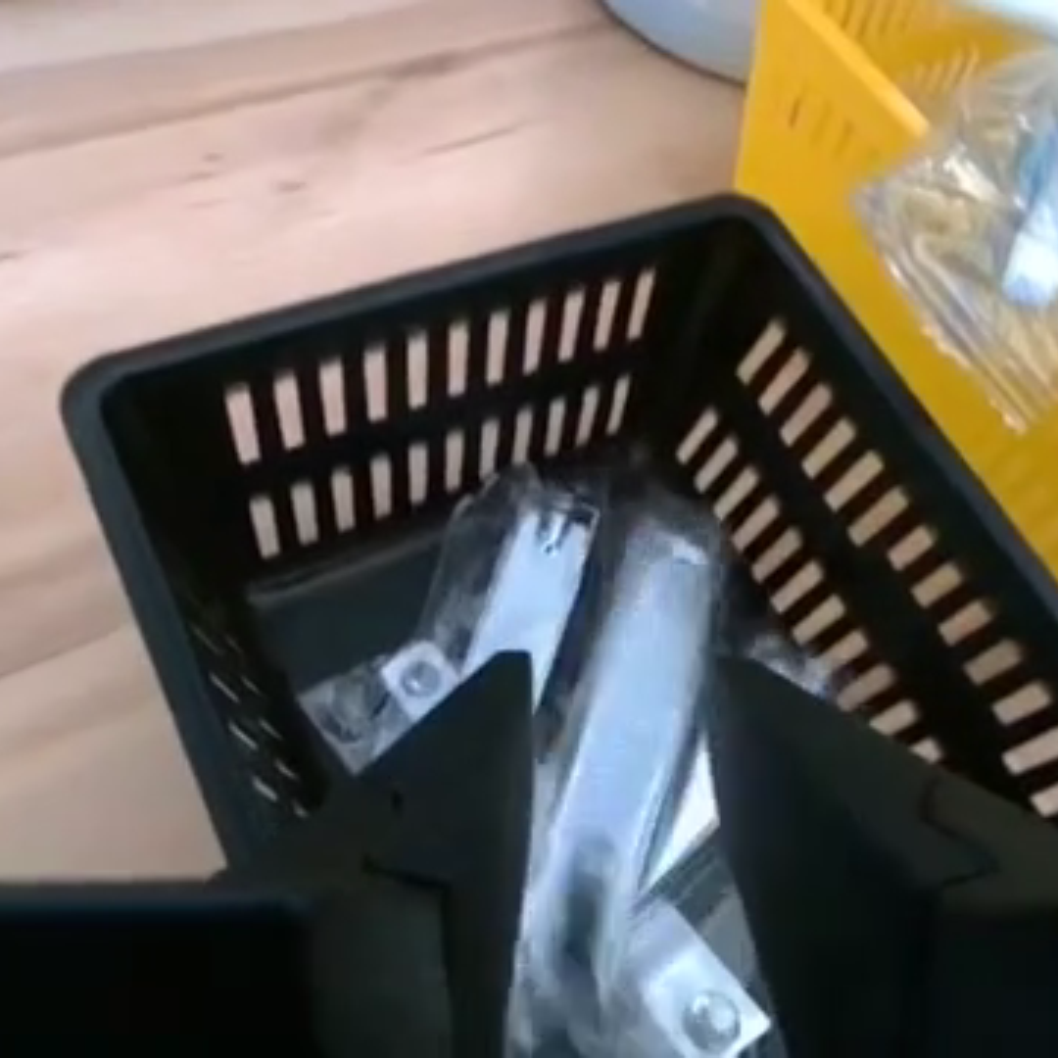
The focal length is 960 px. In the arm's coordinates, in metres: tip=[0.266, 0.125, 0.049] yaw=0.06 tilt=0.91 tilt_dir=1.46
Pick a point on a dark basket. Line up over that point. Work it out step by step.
Dark basket: pixel (653, 339)
Spot straight below the gripper: (561, 787)
Error right in the image ≈ 0.015 m
Error up in the image ≈ 0.076 m
Image right, in the arm's axes = (cos(yaw), sin(yaw)) = (cos(0.06), sin(0.06)) = (0.998, 0.060)
Image up, in the arm's axes = (-sin(yaw), cos(yaw)) = (-0.060, 0.998)
Move = error right · image right + error up · image up = 0.015 · (0.998, 0.060) + 0.076 · (-0.060, 0.998) = (0.010, 0.077) m
New position = tip + move = (0.266, 0.125) + (0.010, 0.077) = (0.276, 0.202) m
Length of the move = √(0.010² + 0.077²) = 0.078 m
Already lined up (within 0.02 m)? 0.078 ≥ 0.02, so no
